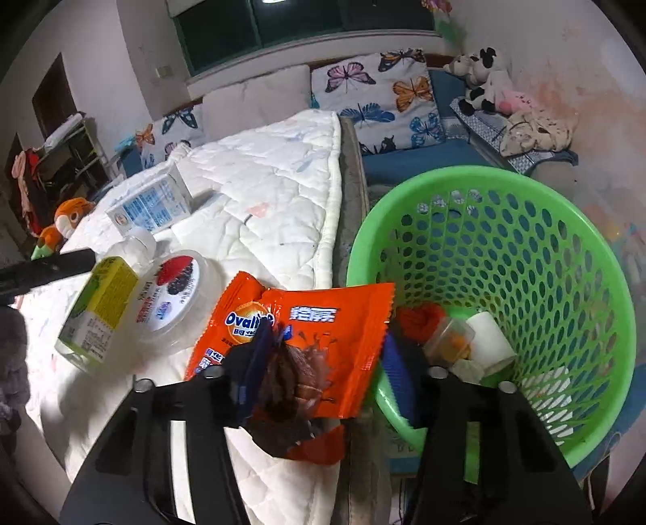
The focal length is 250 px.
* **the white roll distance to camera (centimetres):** 27.9
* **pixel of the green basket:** 363,242
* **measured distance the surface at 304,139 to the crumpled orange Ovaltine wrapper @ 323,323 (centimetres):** 33.7
